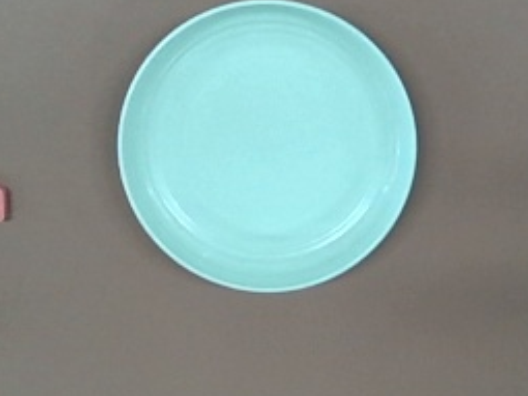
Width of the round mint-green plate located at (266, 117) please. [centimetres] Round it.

20 cm.

